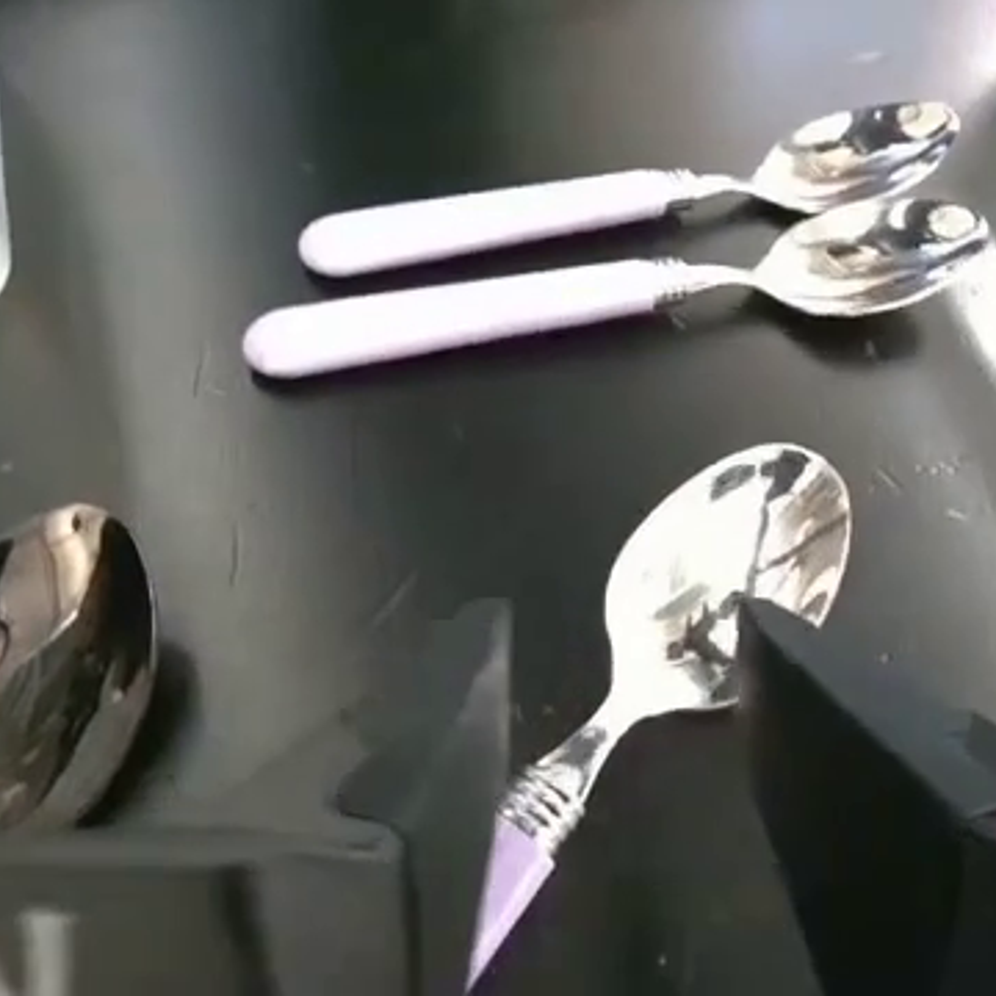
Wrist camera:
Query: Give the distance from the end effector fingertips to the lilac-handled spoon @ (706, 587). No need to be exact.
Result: around 4 centimeters
